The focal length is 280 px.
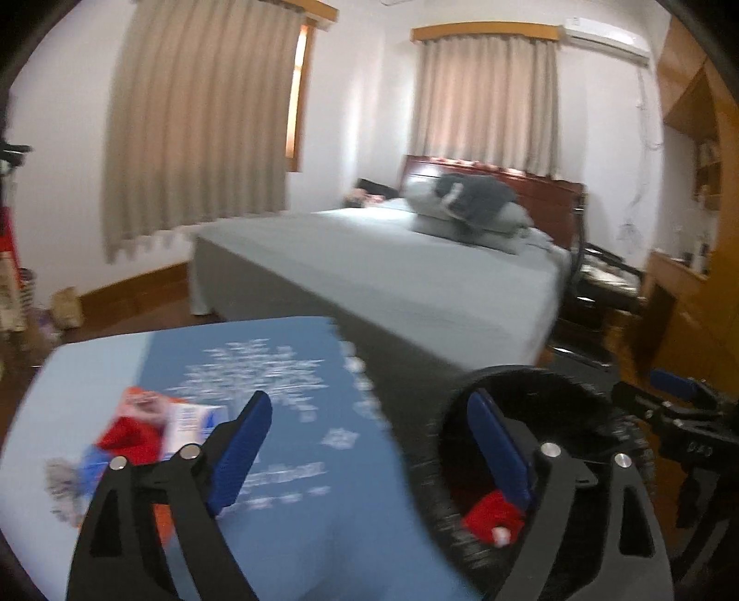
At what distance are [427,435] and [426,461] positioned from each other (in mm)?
33

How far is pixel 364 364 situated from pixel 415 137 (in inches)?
100.44

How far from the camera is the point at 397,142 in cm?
260.3

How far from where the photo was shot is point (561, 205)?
5.705 ft

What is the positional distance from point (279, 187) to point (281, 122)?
0.579 metres

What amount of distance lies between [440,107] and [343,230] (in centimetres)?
185.7

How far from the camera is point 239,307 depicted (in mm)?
1166

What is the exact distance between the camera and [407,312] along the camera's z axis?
66.7 centimetres

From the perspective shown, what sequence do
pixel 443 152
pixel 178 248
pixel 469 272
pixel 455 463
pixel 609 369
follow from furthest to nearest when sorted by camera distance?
pixel 443 152, pixel 178 248, pixel 609 369, pixel 469 272, pixel 455 463

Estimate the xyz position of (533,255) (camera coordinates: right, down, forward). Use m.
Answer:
(0.943, -0.340, 1.401)

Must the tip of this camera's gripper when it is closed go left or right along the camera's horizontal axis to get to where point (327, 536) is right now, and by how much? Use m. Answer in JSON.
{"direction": "left", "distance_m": 0.034}

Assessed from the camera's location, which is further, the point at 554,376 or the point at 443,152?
the point at 443,152

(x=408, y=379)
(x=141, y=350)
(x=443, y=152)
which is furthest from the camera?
(x=443, y=152)

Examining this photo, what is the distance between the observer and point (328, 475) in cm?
23.7

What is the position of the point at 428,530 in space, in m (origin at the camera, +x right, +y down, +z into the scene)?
(0.049, 0.179, 0.182)

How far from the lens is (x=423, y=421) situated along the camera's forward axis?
284mm

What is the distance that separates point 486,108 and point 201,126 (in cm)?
231.2

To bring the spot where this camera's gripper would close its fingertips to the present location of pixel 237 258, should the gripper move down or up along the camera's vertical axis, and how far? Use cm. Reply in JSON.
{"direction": "up", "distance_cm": 27.2}

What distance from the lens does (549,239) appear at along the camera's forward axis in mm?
1817

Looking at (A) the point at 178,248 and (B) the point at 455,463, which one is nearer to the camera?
(B) the point at 455,463

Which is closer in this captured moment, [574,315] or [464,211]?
[464,211]

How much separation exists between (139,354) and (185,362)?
3.86 inches

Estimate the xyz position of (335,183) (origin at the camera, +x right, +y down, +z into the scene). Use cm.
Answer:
(-34.5, -136.2, 269.1)

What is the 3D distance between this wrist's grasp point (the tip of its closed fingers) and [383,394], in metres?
0.586

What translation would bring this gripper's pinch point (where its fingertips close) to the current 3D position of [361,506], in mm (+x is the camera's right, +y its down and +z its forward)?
(-6, 134, 78)

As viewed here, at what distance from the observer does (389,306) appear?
0.692 m

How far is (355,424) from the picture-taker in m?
0.299
